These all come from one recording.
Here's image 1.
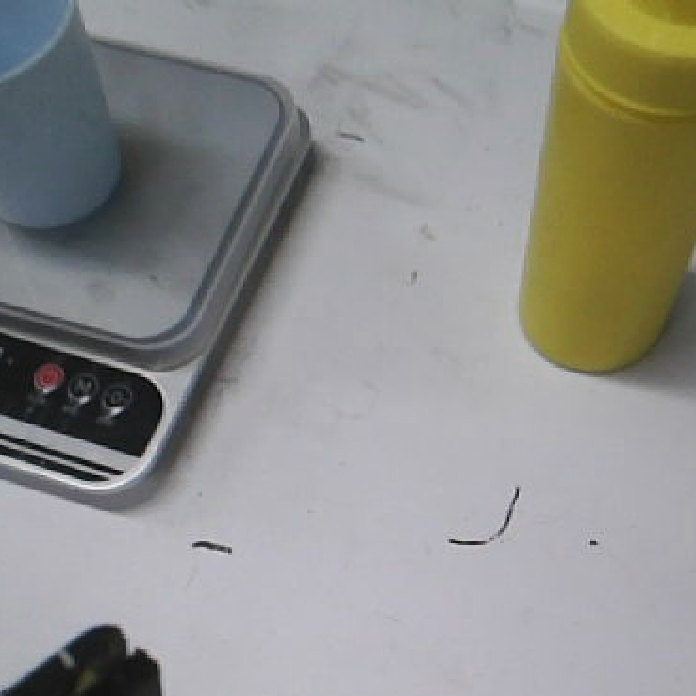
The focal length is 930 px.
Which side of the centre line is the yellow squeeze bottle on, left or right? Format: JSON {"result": "right"}
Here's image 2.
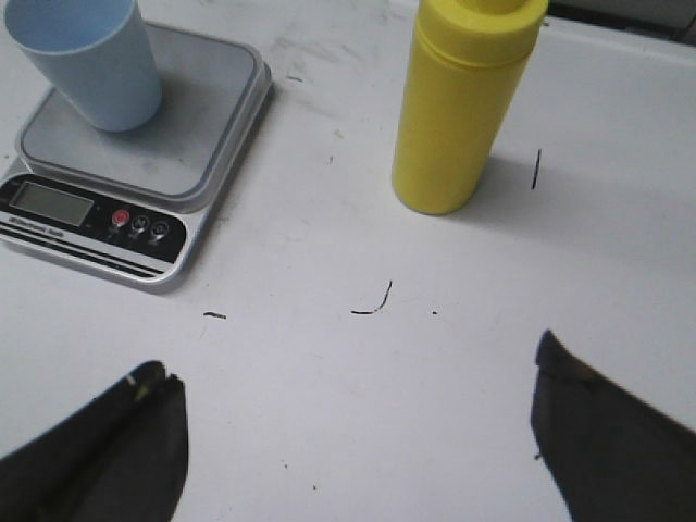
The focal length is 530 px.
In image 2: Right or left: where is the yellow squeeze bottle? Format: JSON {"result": "right"}
